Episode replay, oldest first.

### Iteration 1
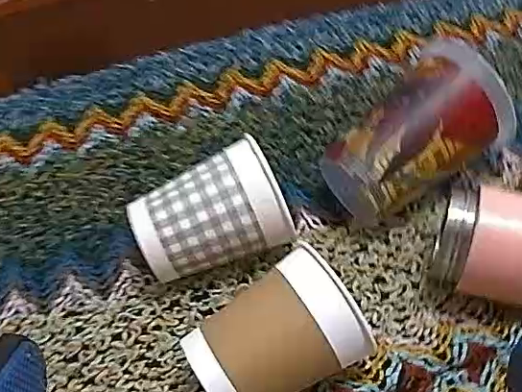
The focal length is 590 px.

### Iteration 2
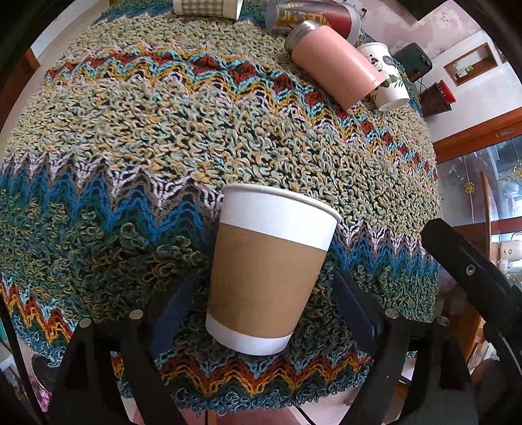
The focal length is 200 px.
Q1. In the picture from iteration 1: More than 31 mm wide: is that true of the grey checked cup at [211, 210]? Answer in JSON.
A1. {"answer": true}

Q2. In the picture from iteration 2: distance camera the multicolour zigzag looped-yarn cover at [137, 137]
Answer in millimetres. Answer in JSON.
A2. {"answer_mm": 125}

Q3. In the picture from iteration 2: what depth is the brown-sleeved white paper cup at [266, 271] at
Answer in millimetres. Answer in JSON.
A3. {"answer_mm": 85}

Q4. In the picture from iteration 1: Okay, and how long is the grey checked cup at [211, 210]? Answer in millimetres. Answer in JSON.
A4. {"answer_mm": 87}

